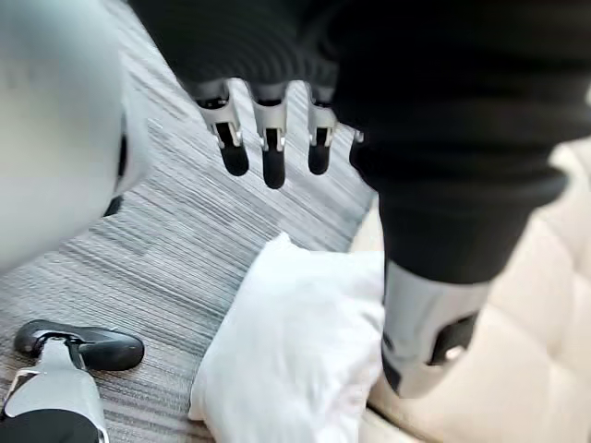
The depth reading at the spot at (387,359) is 3.7 in.
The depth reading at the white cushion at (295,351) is 14.8 in.
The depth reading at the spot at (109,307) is 21.2 in.
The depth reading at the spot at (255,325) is 18.4 in.
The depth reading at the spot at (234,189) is 26.8 in.
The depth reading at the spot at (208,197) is 25.6 in.
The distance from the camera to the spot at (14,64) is 3.6 in.
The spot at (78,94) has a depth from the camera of 4.4 in.
